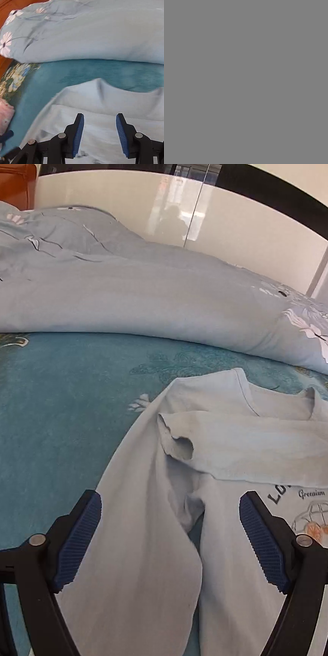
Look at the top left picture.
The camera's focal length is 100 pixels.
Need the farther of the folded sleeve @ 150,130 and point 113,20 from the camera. Point 113,20
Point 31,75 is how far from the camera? About 447 mm
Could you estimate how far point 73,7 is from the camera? About 609 mm
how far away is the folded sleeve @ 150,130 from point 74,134 About 159 mm
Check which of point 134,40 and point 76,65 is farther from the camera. Point 76,65
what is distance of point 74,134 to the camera About 79 mm
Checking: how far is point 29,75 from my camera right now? About 451 mm
